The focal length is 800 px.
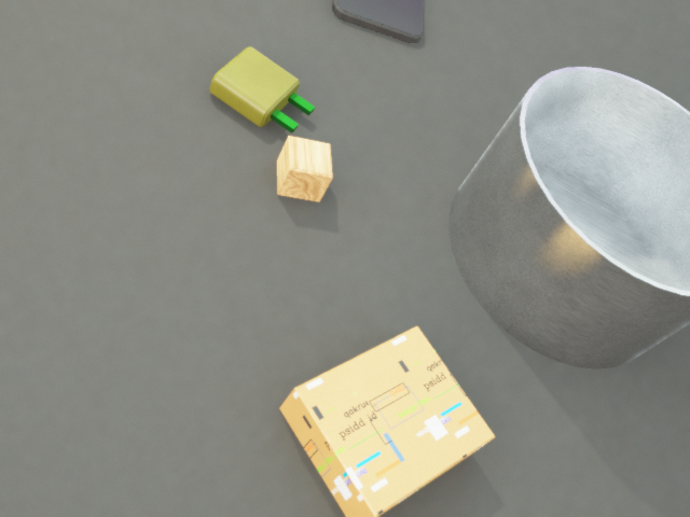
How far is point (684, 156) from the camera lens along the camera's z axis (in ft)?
1.76

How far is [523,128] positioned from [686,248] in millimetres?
173

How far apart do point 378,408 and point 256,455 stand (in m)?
0.07

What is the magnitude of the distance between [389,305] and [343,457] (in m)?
0.12

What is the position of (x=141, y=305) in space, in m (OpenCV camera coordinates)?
(-0.105, 0.024, 0.412)

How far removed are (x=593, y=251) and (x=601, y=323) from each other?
2.20 inches

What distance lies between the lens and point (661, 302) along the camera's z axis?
0.43m

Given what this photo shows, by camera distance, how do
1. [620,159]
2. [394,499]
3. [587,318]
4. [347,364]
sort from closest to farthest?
[394,499] < [347,364] < [587,318] < [620,159]

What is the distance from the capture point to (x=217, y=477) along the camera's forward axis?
1.237 feet

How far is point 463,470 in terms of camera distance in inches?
16.79

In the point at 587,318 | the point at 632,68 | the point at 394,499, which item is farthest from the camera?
the point at 632,68

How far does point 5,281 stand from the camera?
15.46 inches

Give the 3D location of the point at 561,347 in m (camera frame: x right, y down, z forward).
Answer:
(0.130, 0.054, 0.479)

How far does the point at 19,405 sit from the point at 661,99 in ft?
1.40

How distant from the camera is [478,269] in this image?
48.7cm

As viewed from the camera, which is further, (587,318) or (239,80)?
(239,80)

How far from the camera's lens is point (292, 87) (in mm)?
516

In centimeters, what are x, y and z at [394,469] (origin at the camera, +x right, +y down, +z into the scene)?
(2.4, 10.1, 38.2)

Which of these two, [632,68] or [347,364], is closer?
[347,364]

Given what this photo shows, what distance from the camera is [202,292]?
429mm

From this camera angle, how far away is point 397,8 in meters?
0.62

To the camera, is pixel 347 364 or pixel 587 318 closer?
pixel 347 364

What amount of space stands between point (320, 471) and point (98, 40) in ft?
0.99
